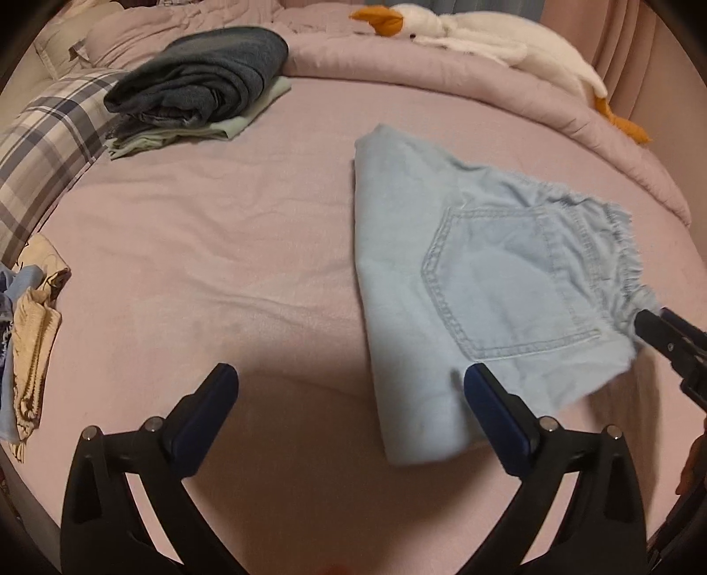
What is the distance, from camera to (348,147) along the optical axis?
23.5 centimetres

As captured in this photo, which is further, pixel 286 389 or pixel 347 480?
pixel 286 389

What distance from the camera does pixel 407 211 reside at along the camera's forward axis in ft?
0.527

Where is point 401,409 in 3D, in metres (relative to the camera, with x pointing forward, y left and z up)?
(0.109, -0.021, -0.051)

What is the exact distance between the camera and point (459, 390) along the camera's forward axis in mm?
108

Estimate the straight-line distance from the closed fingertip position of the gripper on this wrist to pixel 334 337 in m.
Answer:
0.016

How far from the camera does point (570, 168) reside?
10.89 inches

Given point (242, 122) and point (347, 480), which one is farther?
point (242, 122)

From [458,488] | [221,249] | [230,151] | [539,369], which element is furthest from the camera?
[230,151]

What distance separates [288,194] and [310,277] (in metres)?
0.079

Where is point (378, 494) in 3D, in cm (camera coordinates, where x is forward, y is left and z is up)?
(9.9, -1.2, -9.3)

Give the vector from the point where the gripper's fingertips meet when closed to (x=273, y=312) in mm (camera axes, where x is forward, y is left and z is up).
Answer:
(14, 43, 23)

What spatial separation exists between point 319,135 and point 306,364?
0.226 metres

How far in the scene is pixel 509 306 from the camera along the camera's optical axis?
0.486ft

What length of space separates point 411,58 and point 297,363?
0.463m

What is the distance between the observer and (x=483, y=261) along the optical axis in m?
0.163

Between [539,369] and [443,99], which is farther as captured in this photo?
[443,99]

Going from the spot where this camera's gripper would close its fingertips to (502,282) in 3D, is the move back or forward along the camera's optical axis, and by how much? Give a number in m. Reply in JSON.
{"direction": "forward", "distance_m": 0.024}

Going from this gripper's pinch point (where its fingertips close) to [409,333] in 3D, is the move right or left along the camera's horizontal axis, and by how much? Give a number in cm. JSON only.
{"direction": "right", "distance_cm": 2.8}

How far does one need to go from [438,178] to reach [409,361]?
123 millimetres

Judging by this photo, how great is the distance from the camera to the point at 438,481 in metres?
0.102

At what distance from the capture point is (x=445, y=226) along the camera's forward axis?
161 mm

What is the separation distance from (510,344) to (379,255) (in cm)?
9.1

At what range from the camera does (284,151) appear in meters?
0.229

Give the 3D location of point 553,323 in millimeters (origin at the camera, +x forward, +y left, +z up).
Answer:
(137, -124, -20)

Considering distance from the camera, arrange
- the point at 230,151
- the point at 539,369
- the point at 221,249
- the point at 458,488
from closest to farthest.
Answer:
the point at 458,488, the point at 539,369, the point at 221,249, the point at 230,151

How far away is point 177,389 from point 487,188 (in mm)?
240
